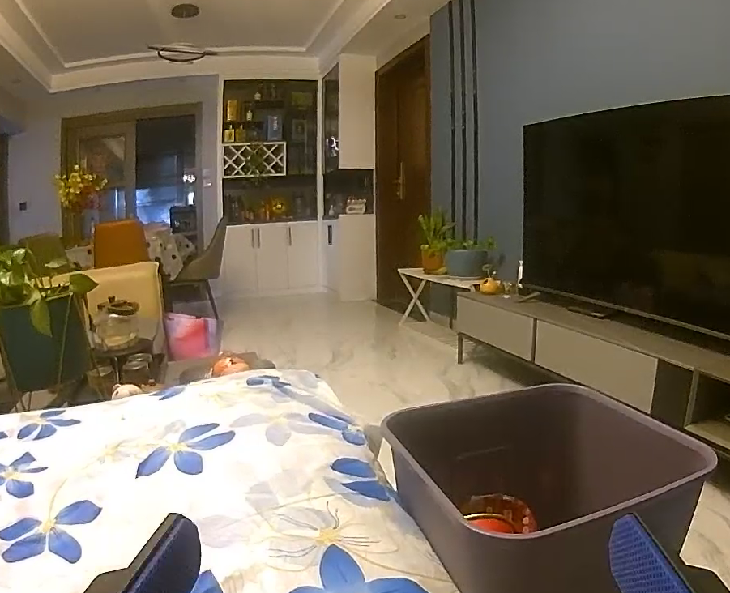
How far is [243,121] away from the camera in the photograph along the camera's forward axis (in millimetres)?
4914

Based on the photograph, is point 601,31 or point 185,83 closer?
point 601,31

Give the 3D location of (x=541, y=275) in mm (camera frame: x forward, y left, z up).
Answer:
(2326, -849, 121)

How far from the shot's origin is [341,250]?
488.6 cm

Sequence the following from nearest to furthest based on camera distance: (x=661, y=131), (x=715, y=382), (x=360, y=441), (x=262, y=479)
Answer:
(x=262, y=479), (x=360, y=441), (x=715, y=382), (x=661, y=131)

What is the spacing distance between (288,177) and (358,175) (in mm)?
778

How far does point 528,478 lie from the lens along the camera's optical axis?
0.49 meters

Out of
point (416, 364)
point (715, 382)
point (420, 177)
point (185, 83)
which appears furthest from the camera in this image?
point (185, 83)

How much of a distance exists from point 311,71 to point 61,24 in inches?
103.83

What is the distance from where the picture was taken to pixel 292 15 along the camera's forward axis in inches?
152.52

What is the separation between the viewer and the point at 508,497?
0.47 metres

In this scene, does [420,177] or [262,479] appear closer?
[262,479]

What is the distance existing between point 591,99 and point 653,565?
2.47 metres

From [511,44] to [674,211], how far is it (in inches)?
63.20

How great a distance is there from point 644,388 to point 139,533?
157.9cm

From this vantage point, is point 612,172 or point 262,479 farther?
point 612,172

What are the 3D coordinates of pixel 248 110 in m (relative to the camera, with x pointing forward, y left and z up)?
(4.905, 1.224, 1.970)

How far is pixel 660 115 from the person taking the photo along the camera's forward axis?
5.154ft

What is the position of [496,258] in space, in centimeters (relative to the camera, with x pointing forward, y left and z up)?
(294.0, -78.1, 23.9)

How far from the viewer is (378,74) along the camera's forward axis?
4.50 meters

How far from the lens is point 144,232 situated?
10.932ft

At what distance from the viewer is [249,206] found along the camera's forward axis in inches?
199.33

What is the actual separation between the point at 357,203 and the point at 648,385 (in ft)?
12.36
